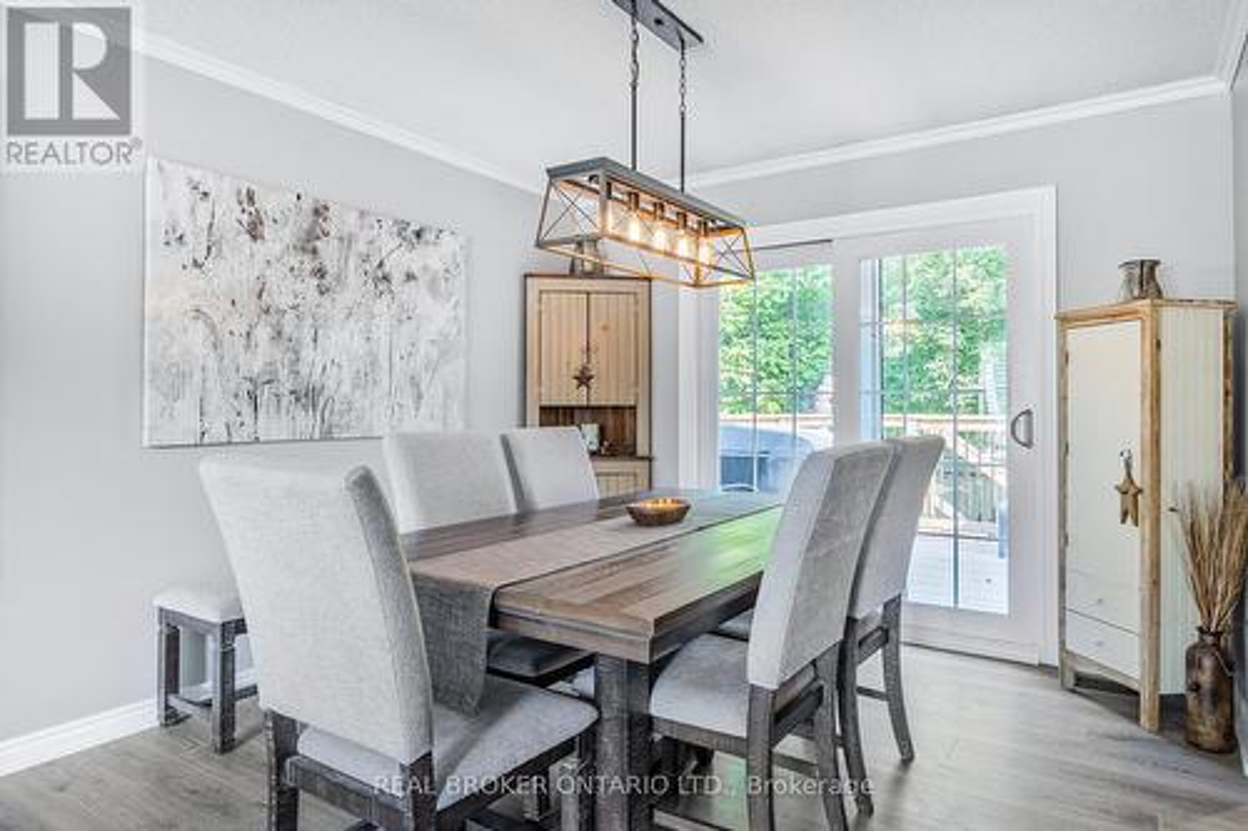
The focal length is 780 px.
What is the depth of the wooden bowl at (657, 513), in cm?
248.6
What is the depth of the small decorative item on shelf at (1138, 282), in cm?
302.9
